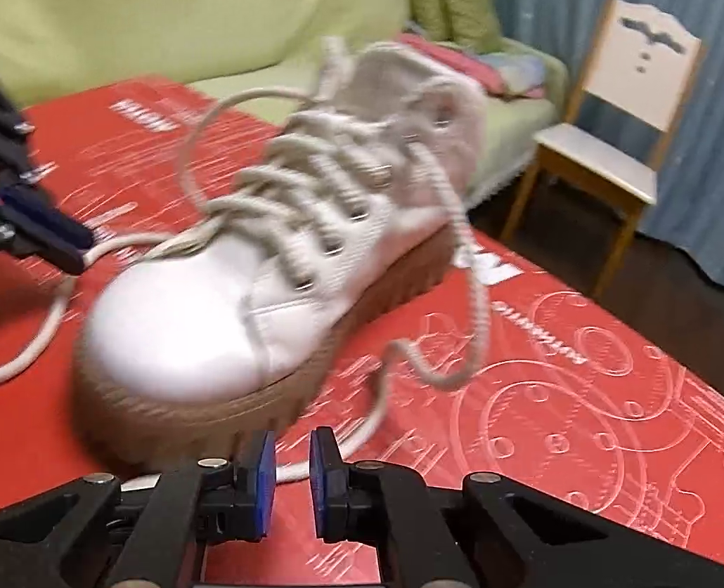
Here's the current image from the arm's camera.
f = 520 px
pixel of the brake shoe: Brake shoe not found
